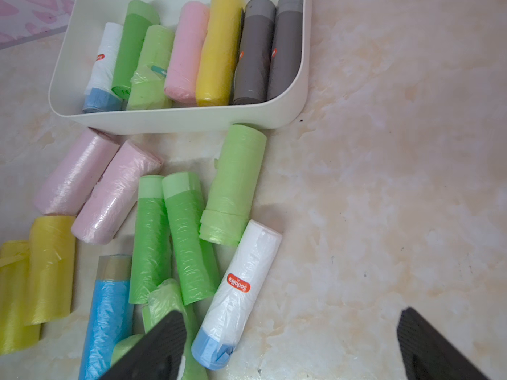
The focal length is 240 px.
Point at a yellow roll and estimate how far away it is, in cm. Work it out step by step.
Location: (221, 46)
Endpoints: (204, 43), (238, 49)
Span in pixels = √((238 − 204)² + (49 − 43)²) = 35 px
Physical span ≈ 4.5 cm
Depth = focal length × physical span ÷ span in pixels = 240 × 4.5 ÷ 35 = 30.9 cm
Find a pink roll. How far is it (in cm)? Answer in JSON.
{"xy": [109, 203], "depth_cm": 31.8}
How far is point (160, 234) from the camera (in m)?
0.306
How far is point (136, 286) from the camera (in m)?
0.285
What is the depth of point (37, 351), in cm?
34.4
